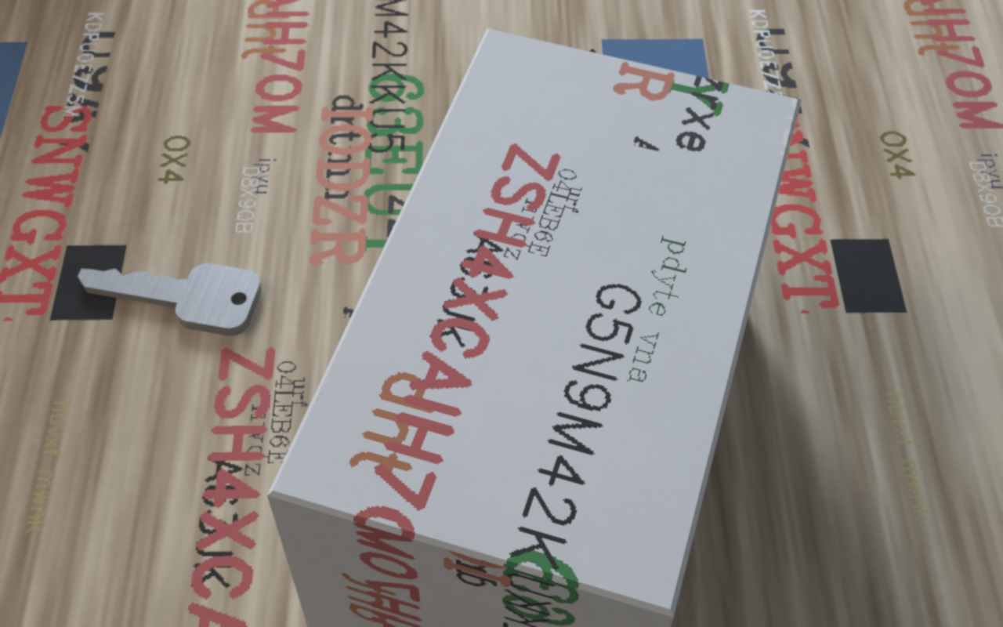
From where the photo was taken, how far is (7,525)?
0.279 meters

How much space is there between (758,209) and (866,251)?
0.099 metres

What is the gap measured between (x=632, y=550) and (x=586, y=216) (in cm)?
6.8

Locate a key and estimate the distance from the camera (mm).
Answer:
(189,296), 311 mm

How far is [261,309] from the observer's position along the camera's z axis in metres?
0.313

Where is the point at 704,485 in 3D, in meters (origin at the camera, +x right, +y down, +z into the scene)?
(0.033, 0.028, 0.205)

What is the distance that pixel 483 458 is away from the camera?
207mm

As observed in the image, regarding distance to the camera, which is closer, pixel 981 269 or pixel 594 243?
pixel 594 243

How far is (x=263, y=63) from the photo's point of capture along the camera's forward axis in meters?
0.363

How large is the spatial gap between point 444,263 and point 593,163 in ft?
0.124

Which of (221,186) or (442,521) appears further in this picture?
(221,186)

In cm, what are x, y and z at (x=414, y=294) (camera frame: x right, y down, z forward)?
(-1.6, -0.3, 22.6)

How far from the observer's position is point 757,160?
0.806 feet

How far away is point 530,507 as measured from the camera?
0.663 feet

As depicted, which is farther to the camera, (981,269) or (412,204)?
(981,269)

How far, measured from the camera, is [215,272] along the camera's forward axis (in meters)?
0.315

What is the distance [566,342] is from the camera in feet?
0.724

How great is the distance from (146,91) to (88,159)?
0.028m
